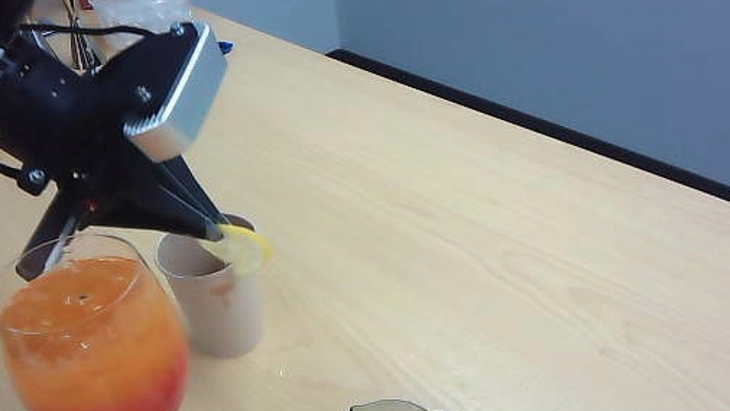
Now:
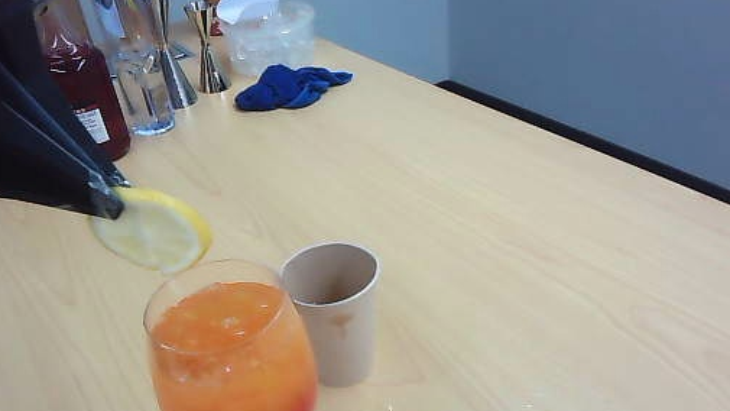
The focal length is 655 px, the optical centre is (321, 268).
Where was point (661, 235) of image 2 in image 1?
[529, 184]
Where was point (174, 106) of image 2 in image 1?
hidden
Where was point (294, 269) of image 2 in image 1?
[171, 243]
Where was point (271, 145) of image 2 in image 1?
hidden
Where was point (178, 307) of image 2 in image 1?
[29, 287]
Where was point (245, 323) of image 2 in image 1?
[100, 297]
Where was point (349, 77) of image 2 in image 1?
[228, 47]
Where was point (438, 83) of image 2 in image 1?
[328, 52]
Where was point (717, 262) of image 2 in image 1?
[579, 206]
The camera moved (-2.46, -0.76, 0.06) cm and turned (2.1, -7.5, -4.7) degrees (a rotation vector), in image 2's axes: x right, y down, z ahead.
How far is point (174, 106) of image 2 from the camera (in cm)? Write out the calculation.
In image 1: hidden, so can't triangulate
Depth by eye ≈ 100.5 cm
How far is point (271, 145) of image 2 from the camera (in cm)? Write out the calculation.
In image 1: hidden, so can't triangulate
Depth by eye ≈ 87.0 cm
